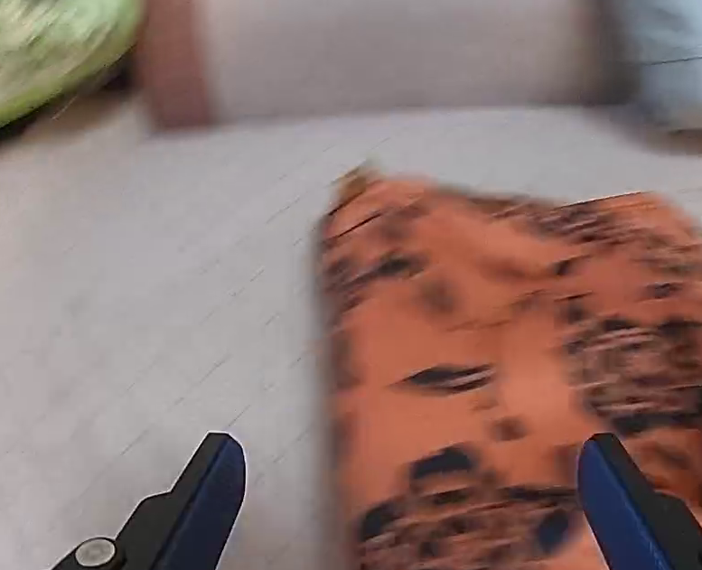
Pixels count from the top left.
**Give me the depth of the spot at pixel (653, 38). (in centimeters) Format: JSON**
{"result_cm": 37.5}

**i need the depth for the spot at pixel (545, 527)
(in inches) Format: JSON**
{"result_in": 7.0}

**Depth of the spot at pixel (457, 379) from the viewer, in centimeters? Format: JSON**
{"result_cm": 23.8}

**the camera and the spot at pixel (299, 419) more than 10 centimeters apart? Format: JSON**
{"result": true}

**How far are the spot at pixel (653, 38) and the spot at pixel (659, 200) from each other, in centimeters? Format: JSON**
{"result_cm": 15.6}

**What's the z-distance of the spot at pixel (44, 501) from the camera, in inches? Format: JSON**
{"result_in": 10.3}

